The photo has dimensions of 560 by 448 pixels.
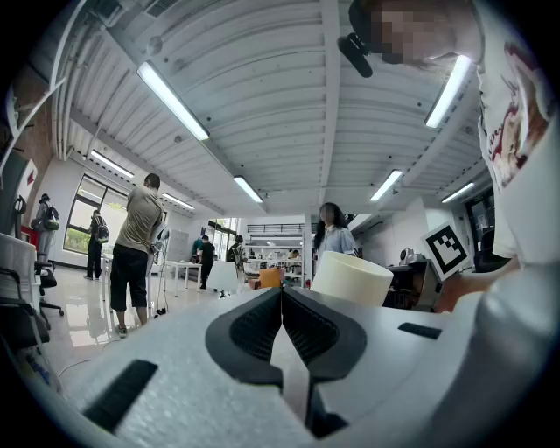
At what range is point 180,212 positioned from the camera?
4.810 metres

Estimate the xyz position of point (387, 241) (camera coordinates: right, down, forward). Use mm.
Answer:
(4594, 811, 4749)

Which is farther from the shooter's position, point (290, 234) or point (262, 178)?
point (290, 234)

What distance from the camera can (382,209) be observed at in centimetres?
404.4

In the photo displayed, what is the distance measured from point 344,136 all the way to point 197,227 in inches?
253.79

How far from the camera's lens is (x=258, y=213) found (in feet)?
16.417

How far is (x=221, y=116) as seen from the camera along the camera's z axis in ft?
5.026

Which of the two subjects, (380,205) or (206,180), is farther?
(380,205)

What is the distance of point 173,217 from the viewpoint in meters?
4.551

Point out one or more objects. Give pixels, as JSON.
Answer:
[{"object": "cup", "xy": [350, 278]}]

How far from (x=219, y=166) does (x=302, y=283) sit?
378.5cm

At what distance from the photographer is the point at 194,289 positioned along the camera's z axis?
3.276 metres

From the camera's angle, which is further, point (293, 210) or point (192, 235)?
point (192, 235)

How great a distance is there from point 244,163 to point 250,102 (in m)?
1.305

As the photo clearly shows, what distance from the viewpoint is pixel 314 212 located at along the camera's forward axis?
4.477m

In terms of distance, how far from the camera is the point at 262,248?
434.2cm

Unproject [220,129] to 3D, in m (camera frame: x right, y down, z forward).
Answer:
(-0.946, -1.505, 1.743)

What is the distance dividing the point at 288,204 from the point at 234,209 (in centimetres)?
216.7
